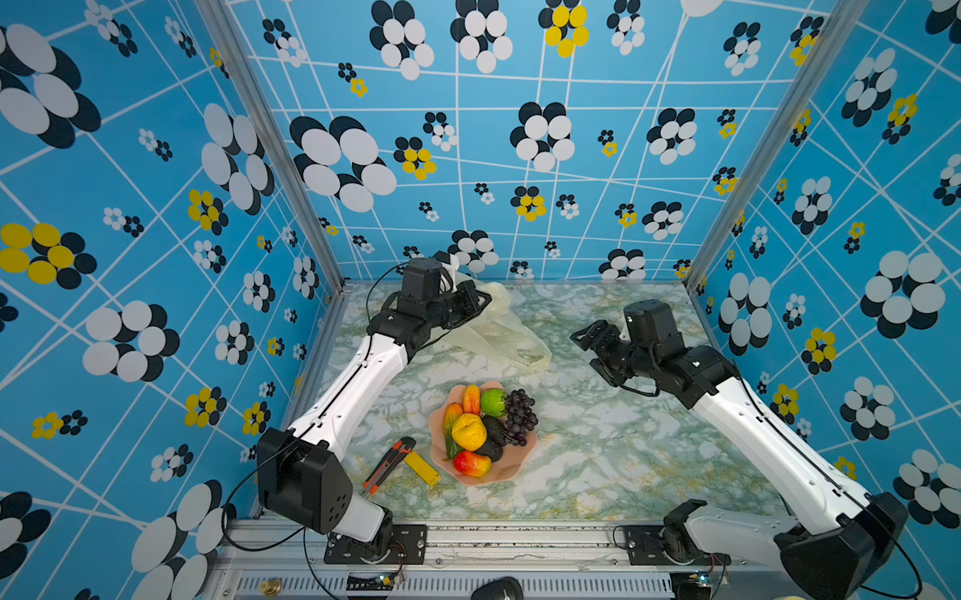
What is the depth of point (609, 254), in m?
1.187
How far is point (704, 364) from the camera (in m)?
0.508
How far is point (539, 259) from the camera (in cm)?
122.0
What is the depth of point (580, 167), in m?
0.973
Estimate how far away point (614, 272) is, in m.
1.242
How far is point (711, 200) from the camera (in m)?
1.019
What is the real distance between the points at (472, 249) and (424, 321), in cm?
62.0
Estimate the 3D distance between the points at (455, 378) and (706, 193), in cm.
85.4
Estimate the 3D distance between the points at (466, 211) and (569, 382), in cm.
56.7
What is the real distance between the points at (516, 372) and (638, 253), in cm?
56.5
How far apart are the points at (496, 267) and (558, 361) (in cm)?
38.7
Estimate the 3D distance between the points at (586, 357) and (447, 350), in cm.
39.6
